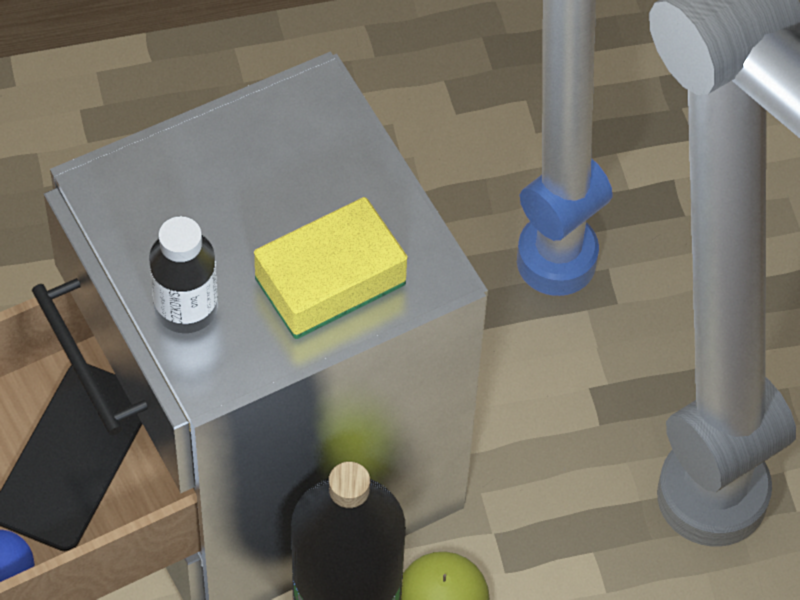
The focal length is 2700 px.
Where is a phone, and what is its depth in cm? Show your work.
Pixel: (67, 464)
Endpoints: (28, 442), (109, 485)
Apparent size = √((109 - 28)² + (485 - 442)²) = 92 px
Physical size ≈ 7.8 cm
Depth = focal length × physical size / apparent size = 2700 × 7.8 / 92 = 228.9 cm
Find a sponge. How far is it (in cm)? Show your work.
Pixel: (330, 267)
Endpoints: (268, 298), (392, 236)
Apparent size = √((392 - 268)² + (298 - 236)²) = 139 px
Physical size ≈ 10.3 cm
Depth = focal length × physical size / apparent size = 2700 × 10.3 / 139 = 200.1 cm
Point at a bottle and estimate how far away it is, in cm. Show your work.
Pixel: (183, 277)
Endpoints: (151, 277), (215, 272)
Apparent size = √((215 - 151)² + (277 - 272)²) = 64 px
Physical size ≈ 4.6 cm
Depth = focal length × physical size / apparent size = 2700 × 4.6 / 64 = 194.1 cm
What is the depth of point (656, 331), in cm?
243.3
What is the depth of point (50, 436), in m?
2.210
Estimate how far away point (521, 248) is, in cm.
243.5
